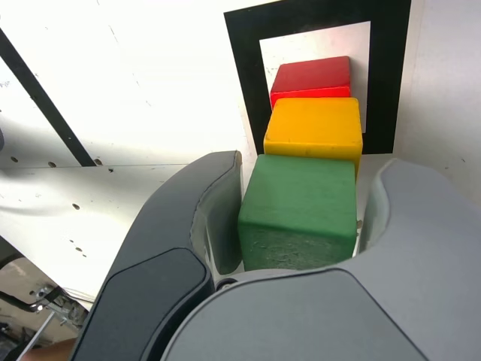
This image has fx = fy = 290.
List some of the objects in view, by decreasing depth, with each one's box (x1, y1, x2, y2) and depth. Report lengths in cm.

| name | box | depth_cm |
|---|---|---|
| red block | [271, 56, 350, 108] | 15.1 |
| yellow block | [264, 98, 362, 175] | 12.6 |

